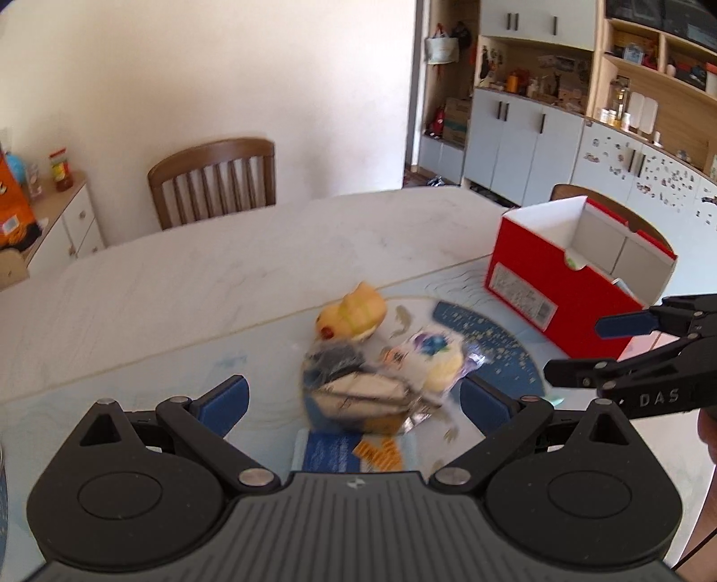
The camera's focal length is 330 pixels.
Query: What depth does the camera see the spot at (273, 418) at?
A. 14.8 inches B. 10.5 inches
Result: B. 10.5 inches
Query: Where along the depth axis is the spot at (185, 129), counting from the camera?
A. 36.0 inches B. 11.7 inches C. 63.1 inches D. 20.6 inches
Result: A. 36.0 inches
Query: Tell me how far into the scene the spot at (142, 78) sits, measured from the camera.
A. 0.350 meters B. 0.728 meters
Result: B. 0.728 meters
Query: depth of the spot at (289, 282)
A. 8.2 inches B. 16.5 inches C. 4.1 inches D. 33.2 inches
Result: B. 16.5 inches
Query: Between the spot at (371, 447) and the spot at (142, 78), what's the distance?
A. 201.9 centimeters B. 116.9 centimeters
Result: B. 116.9 centimeters
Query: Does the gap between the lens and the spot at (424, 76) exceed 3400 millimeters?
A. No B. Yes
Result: A. No
